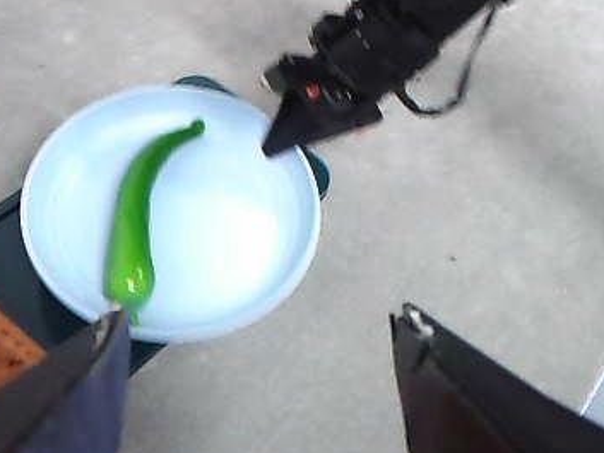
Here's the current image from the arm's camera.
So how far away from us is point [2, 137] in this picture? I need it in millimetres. 591 millimetres
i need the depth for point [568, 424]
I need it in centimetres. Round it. 9 centimetres
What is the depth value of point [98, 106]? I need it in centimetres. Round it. 54 centimetres
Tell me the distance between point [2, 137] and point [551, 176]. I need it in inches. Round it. 17 inches
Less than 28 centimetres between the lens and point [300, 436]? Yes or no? no
